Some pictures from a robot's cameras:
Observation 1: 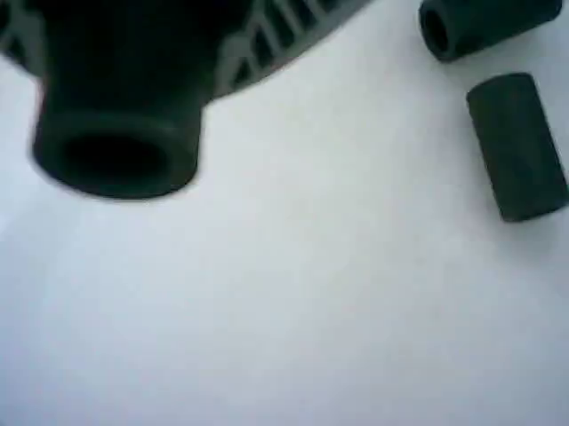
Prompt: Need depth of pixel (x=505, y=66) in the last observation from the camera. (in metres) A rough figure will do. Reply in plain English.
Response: Maybe 0.23 m.

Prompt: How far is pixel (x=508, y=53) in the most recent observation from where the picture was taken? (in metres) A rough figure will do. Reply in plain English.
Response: 0.23 m, roughly.

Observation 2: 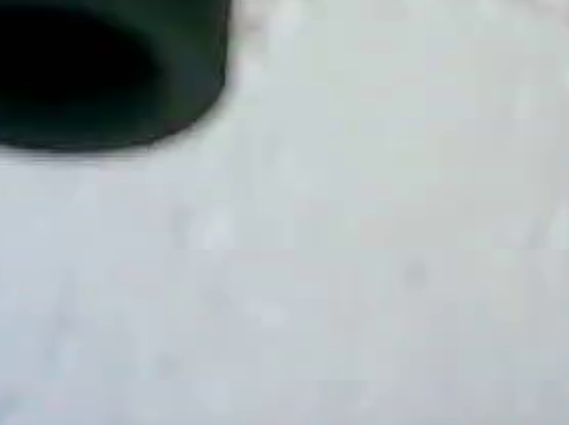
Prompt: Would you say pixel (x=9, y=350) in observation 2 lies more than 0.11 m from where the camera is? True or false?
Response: true

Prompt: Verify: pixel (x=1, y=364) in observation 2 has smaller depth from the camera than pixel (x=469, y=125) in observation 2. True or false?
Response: false

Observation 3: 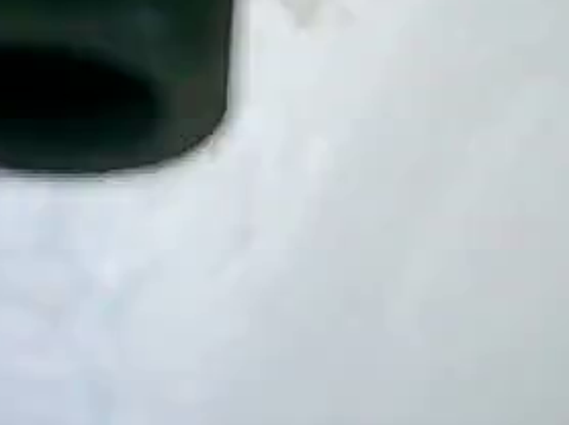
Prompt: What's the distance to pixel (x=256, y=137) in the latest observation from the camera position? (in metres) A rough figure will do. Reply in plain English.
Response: Estimated at 0.25 m.

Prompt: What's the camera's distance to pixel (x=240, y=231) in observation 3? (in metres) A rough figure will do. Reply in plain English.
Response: About 0.25 m.

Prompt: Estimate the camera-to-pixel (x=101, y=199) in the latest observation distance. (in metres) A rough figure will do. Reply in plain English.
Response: Pixel (x=101, y=199) in the latest observation sits about 0.26 m away.

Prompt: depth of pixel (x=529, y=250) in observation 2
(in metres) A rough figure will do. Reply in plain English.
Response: Somewhere near 0.21 m.

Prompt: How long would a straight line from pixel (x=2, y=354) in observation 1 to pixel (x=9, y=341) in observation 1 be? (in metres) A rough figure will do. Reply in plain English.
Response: Just about 0.01 m.

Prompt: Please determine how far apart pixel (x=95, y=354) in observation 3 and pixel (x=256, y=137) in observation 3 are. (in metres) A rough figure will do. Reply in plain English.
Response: About 0.07 m.

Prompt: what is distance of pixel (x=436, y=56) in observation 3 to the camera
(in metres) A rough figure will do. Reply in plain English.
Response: It's 0.24 m away.

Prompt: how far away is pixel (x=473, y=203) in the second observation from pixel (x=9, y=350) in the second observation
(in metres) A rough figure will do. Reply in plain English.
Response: 0.12 m or so.

